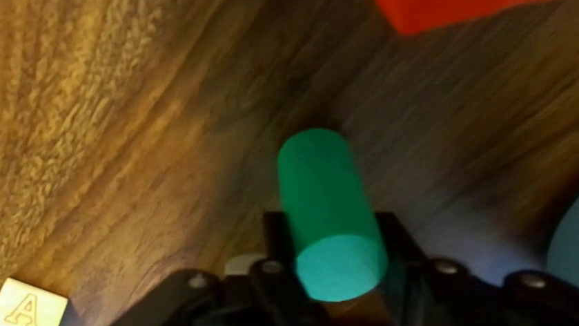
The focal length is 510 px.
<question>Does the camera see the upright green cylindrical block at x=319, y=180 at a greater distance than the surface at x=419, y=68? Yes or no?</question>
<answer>No</answer>
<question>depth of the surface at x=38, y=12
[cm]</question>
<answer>16.2</answer>
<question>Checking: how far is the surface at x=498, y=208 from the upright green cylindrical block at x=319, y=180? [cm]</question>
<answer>10.5</answer>
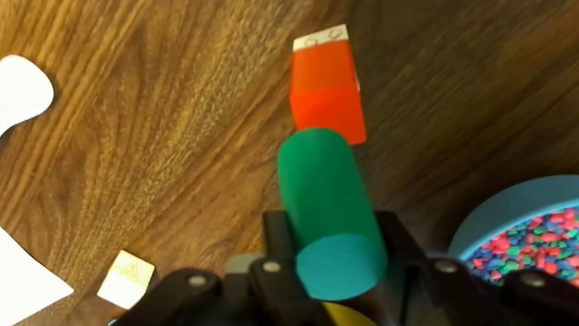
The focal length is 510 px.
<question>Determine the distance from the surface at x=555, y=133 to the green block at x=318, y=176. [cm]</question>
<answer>22.7</answer>
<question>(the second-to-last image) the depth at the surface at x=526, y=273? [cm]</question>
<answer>12.8</answer>
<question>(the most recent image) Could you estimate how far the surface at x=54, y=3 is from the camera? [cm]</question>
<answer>29.1</answer>
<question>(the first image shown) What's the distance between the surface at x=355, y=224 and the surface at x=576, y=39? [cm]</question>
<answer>10.7</answer>
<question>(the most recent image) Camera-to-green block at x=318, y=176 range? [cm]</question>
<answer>16.2</answer>
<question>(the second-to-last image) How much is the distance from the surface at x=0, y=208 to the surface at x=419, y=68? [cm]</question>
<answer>17.8</answer>
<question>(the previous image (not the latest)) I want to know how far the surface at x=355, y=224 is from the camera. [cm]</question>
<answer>14.4</answer>
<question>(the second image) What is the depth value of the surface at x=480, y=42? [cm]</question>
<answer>30.1</answer>
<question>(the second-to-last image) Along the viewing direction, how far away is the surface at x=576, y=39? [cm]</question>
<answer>18.7</answer>
